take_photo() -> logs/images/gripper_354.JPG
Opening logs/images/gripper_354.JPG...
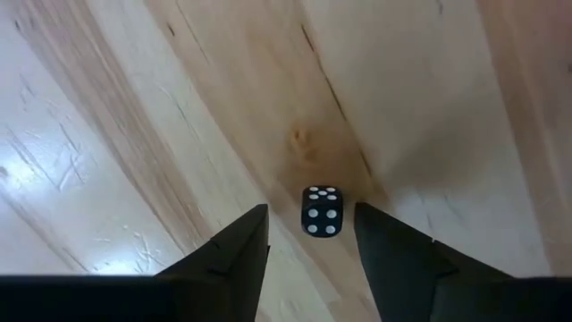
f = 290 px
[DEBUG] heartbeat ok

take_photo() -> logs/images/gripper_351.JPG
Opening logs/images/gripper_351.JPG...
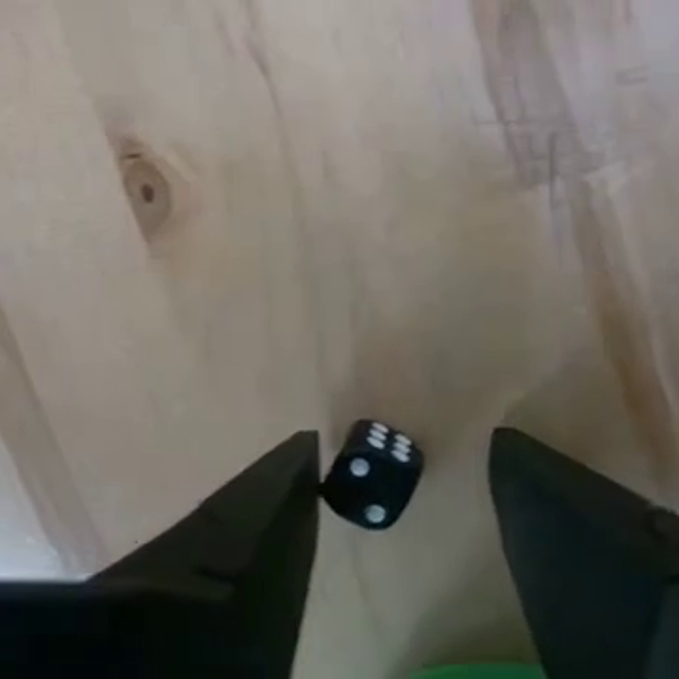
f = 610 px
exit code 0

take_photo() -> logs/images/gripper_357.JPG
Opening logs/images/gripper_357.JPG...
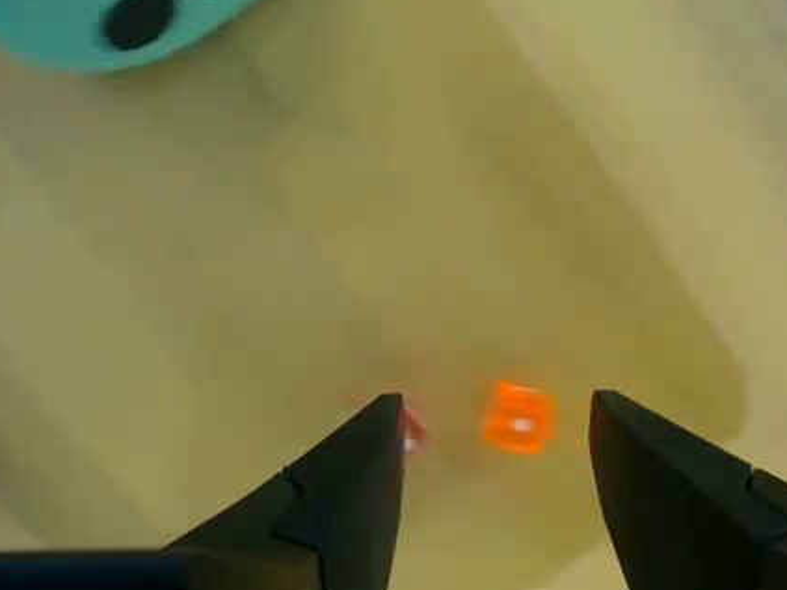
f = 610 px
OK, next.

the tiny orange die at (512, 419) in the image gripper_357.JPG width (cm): 1.9
